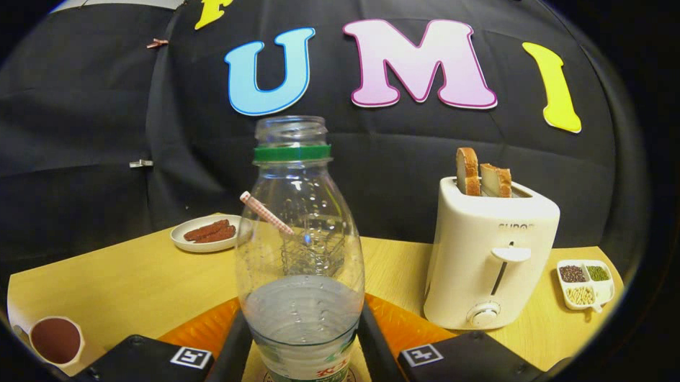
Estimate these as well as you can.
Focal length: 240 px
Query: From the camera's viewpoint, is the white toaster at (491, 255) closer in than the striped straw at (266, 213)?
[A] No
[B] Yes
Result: [A] No
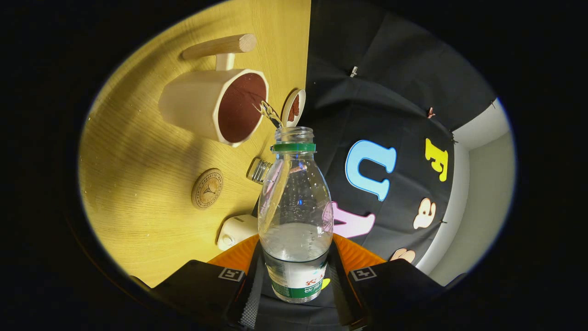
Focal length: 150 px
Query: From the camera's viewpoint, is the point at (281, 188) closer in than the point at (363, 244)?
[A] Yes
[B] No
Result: [A] Yes
